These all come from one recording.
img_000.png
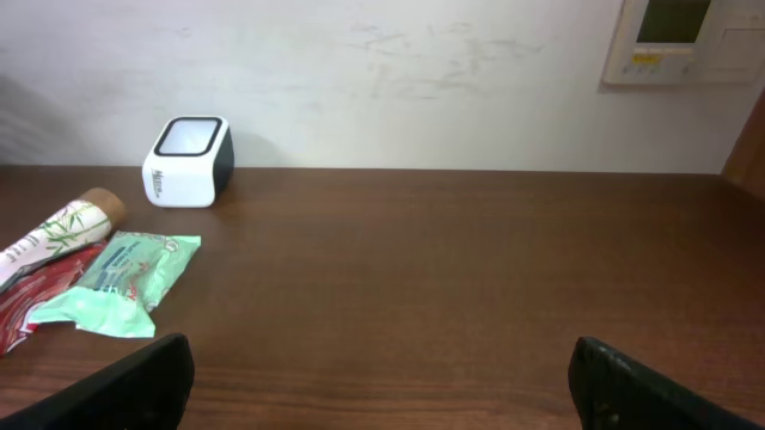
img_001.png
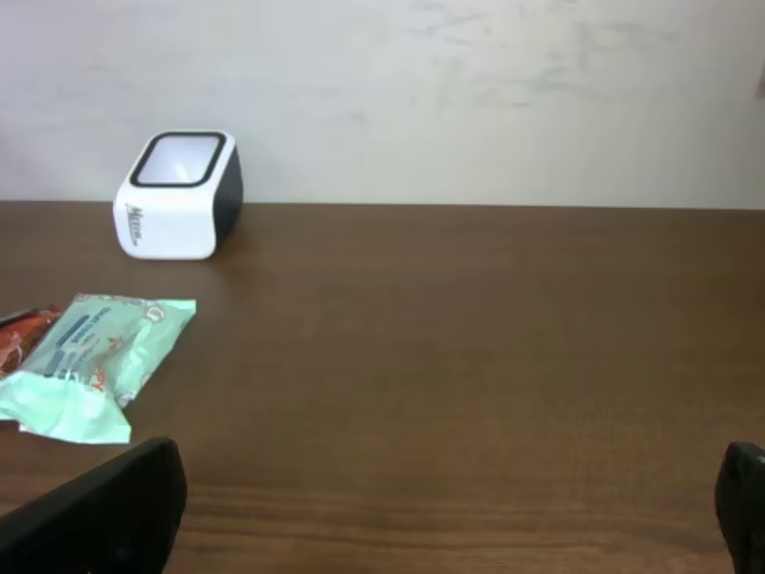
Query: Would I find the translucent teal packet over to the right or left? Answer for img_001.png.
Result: Left.
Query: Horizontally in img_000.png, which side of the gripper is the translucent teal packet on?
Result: Left.
